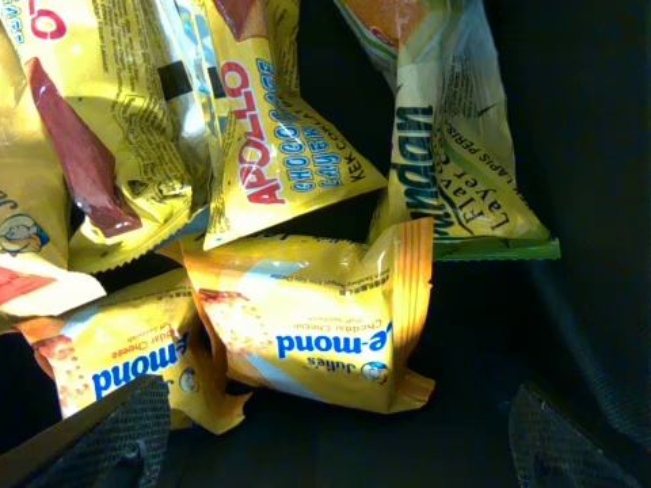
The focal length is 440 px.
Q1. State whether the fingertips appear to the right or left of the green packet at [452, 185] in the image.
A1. Left.

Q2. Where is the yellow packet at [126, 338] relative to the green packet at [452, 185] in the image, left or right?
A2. Left.

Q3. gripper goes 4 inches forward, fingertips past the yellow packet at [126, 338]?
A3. Yes.

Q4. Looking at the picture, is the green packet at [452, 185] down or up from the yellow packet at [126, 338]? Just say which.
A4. Up.

